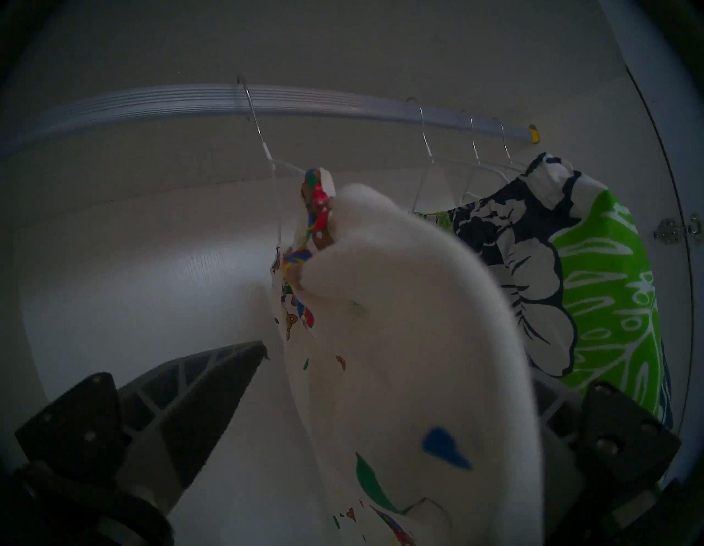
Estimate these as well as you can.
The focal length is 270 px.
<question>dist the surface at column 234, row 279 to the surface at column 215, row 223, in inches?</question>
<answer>3.9</answer>
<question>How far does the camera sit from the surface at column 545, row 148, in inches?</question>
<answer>21.6</answer>
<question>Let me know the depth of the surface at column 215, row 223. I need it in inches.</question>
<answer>16.9</answer>
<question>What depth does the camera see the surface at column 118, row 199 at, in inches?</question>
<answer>13.5</answer>
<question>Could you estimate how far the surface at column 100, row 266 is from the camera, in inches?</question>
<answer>13.1</answer>
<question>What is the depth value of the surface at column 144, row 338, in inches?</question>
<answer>14.0</answer>
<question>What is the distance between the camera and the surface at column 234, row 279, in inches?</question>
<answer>17.4</answer>
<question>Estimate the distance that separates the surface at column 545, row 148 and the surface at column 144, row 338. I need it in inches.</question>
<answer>34.3</answer>
